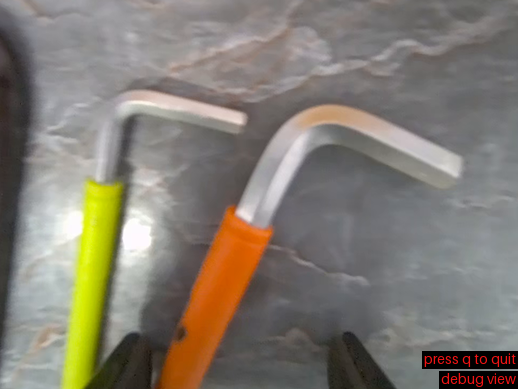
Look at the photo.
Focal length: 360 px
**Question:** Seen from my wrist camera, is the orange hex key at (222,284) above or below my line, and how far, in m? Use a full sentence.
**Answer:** To line the gripper up with the orange hex key at (222,284) in its own frame, it must move 0.026 m up.

